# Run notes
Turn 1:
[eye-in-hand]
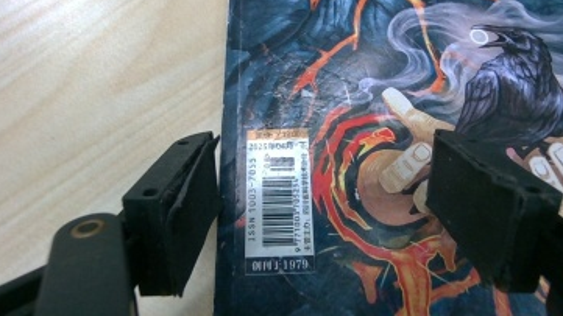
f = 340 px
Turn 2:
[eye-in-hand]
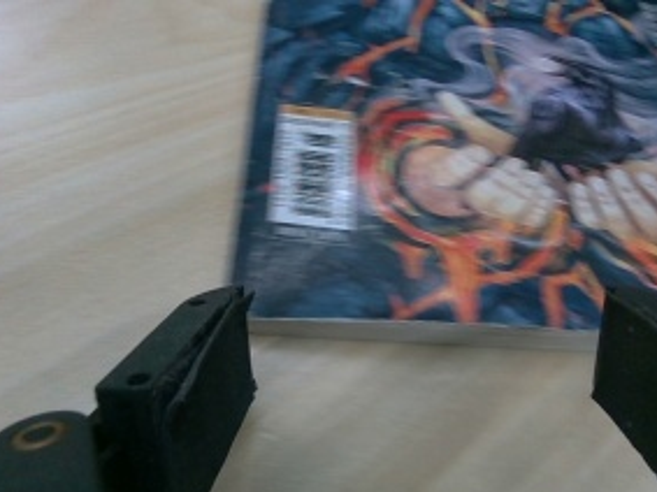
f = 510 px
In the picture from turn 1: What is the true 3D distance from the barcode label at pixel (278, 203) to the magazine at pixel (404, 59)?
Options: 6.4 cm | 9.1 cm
6.4 cm
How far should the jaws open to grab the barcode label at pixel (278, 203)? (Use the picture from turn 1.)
1.8 cm
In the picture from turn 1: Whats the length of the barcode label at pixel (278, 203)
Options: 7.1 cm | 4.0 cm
4.0 cm
